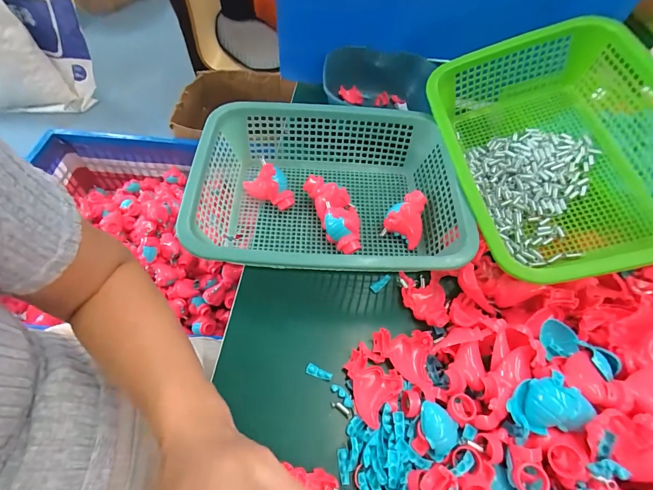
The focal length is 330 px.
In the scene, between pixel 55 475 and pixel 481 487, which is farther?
pixel 481 487

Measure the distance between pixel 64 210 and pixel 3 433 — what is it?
15.2 cm

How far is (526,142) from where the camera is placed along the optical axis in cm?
50.4

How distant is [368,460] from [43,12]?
2148 mm

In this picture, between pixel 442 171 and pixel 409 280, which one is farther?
pixel 442 171

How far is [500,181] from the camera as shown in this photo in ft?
1.606

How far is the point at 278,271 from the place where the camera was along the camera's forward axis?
445 mm

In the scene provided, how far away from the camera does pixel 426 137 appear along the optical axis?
20.10 inches

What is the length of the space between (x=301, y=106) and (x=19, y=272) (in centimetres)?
38.7

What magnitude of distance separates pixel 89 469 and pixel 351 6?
33.55 inches

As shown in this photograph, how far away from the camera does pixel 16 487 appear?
0.241 metres

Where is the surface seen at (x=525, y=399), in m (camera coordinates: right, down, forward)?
(0.191, 0.148, 0.321)

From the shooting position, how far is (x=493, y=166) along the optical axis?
0.500 metres

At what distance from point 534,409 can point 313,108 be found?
1.489ft

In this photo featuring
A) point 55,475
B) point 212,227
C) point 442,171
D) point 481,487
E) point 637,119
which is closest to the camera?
point 55,475

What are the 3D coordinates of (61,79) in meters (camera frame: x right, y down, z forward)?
(-1.278, -0.801, 1.610)

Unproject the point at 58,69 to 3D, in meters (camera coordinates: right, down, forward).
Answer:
(-1.294, -0.847, 1.608)

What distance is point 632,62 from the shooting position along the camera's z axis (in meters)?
0.490

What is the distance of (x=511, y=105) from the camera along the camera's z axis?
55.9 centimetres

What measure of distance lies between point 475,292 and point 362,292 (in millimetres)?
141

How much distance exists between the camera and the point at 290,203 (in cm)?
48.6

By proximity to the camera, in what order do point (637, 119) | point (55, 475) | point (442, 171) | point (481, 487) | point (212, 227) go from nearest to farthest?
point (55, 475), point (481, 487), point (212, 227), point (442, 171), point (637, 119)

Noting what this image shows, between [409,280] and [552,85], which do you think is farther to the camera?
[552,85]
